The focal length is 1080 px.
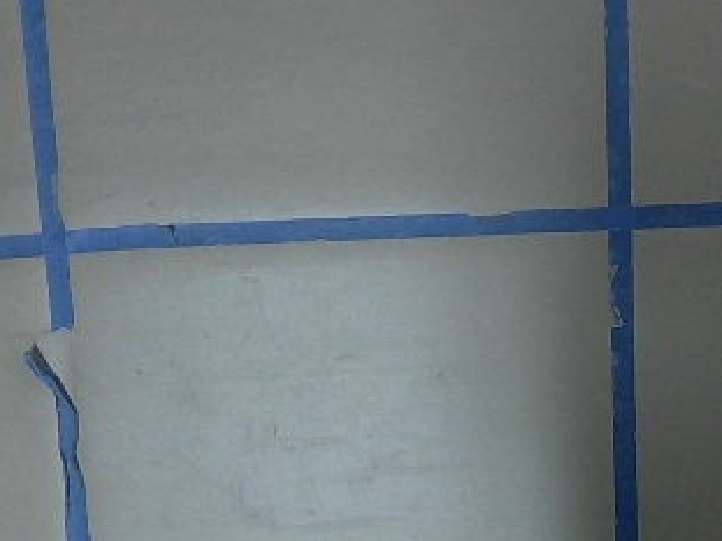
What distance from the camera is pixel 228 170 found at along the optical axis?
18.40 inches

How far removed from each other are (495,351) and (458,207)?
0.06m

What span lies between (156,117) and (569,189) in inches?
6.96

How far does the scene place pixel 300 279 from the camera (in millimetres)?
468

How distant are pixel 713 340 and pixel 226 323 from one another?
0.21 meters

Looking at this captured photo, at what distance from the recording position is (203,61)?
1.523 feet

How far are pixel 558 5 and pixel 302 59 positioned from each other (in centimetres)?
10.8

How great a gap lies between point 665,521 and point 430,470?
10.5cm

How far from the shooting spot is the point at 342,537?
0.48 metres

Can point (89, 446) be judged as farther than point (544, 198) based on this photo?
Yes

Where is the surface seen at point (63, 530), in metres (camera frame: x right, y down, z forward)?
(-0.131, 0.116, 0.492)

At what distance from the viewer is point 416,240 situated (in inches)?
18.10

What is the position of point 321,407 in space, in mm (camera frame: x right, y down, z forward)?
(-17, 60, 472)

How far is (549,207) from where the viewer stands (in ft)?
1.48

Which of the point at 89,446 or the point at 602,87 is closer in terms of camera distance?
the point at 602,87

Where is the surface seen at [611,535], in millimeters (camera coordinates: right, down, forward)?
(110, 116, 460)

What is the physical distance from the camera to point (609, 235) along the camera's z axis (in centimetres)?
44.9

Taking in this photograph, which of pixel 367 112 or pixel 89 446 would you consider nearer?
pixel 367 112

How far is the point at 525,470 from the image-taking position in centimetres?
46.3

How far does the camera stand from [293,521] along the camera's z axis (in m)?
0.48
